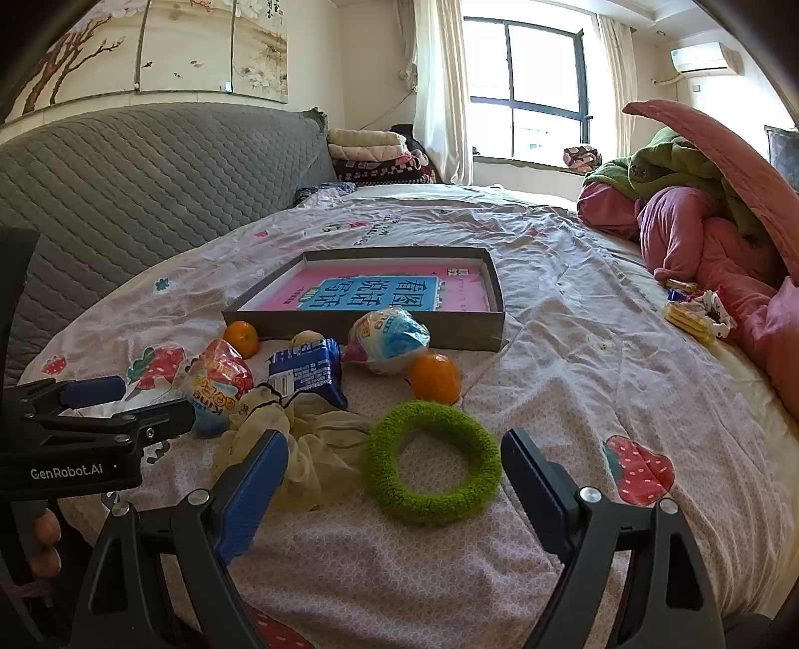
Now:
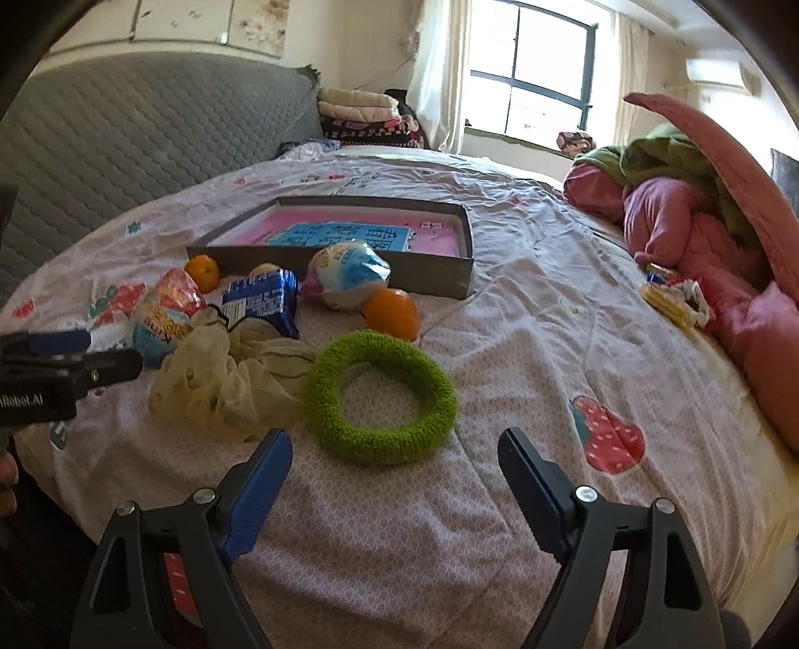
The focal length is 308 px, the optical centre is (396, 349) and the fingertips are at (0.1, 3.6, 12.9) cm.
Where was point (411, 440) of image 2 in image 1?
[464, 500]
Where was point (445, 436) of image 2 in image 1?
[493, 492]
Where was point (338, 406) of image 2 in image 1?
[396, 475]
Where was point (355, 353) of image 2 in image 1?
[407, 424]
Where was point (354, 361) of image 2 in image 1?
[406, 430]
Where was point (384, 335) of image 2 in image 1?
[431, 403]
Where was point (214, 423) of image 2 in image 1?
[278, 495]
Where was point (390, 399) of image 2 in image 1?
[441, 461]
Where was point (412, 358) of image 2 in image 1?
[459, 422]
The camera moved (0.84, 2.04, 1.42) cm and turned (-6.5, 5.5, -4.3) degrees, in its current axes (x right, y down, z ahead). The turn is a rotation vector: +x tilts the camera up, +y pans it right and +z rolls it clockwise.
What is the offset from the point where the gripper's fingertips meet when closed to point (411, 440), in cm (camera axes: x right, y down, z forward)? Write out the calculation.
Match in image 1: (464, 500)
Lens distortion: too large to triangulate
Depth ≈ 13.2 cm
Right of the camera = (x - centre x) · depth / focal length = (411 - 396) · 13.2 / 308 = 0.6 cm
Down from the camera = (y - centre y) · depth / focal length = (440 - 349) · 13.2 / 308 = 3.9 cm
Offset = (right, down, depth) - fingertips = (0.6, 3.9, 13.2) - (0.1, 3.6, 12.9) = (0.5, 0.3, 0.3) cm
Between the fingers? yes
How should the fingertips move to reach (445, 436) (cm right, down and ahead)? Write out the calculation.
Match in image 1: (493, 492)
Lens distortion: too large to triangulate
Depth ≈ 13.9 cm
Right of the camera ≈ 2.3 cm
Down from the camera ≈ 4.1 cm
Offset = (right, down, depth) - fingertips = (2.3, 4.1, 13.9) - (0.1, 3.6, 12.9) = (2.2, 0.5, 1.0) cm
Between the fingers? maybe
